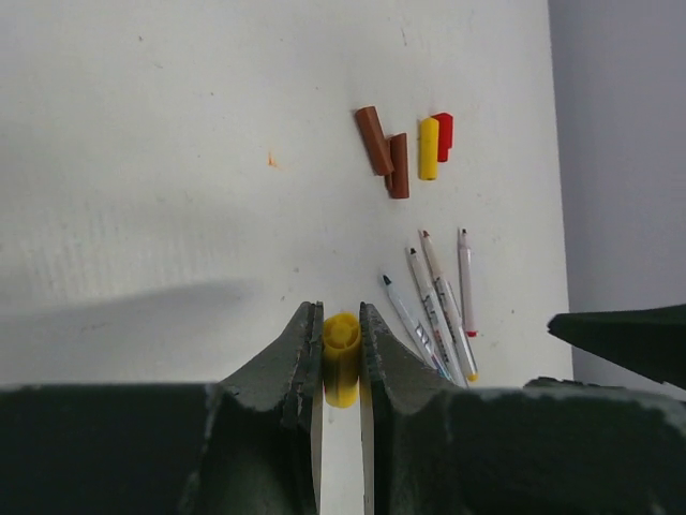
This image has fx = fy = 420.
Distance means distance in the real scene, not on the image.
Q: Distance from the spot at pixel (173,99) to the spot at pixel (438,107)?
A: 206 mm
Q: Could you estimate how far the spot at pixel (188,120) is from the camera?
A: 179 mm
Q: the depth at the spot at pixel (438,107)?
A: 315 mm
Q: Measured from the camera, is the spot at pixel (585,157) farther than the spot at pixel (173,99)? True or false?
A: true
